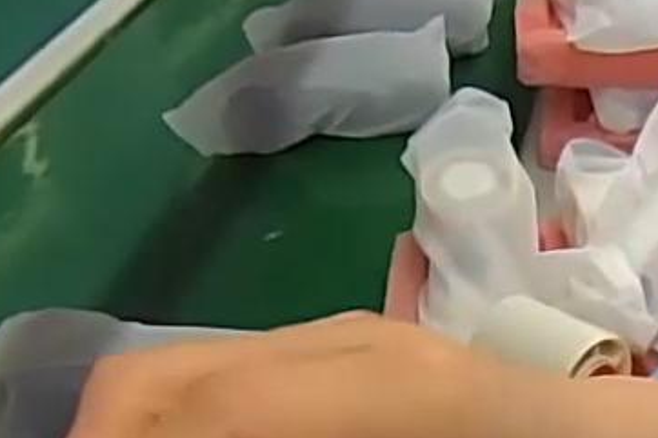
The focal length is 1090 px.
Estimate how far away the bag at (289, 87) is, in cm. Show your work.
Edge pixels: (163, 119), (450, 66)
Physical size ~ 21.1 cm
Apparent size = sqrt((450 - 163)**2 + (119 - 66)**2) = 292 px
Distance = focal length * physical size / apparent size = 1090 * 21.1 / 292 = 78.8 cm
